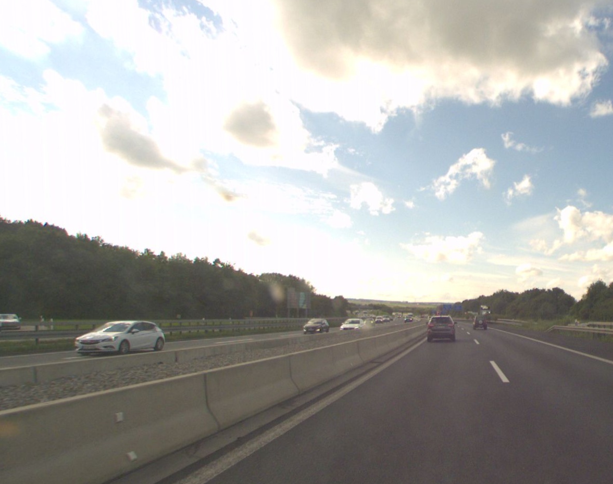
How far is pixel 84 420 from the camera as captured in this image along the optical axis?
5483mm

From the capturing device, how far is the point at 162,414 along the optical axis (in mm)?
6569

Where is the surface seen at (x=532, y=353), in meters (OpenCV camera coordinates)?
(9.37, 4.45, 19.18)

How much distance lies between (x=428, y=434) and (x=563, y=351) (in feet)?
53.8

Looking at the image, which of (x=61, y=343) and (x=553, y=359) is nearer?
(x=553, y=359)

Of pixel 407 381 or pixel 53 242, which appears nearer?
pixel 407 381

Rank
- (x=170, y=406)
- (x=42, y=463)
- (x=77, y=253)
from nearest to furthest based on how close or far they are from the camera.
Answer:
(x=42, y=463), (x=170, y=406), (x=77, y=253)

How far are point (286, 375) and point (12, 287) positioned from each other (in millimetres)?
83547

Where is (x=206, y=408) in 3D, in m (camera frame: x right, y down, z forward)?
(-1.31, 2.33, 7.53)

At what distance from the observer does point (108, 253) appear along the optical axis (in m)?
88.0

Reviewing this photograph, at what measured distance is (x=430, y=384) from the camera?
11007 mm

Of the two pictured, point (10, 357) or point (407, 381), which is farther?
point (10, 357)

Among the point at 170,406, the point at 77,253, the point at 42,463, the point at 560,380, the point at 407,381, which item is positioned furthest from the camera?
the point at 77,253

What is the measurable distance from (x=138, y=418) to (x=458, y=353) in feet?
56.1

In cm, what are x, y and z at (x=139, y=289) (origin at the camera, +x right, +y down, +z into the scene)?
(-2464, 795, 9025)

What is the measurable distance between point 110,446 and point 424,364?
12.1m

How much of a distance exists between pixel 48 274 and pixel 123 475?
82576 millimetres

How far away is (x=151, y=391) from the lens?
6.33 metres

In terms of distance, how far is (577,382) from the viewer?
10.1 metres

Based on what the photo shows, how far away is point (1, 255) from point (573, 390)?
87.8m

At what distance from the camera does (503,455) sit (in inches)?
196

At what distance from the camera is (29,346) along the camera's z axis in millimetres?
27787

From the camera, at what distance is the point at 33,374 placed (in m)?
8.36
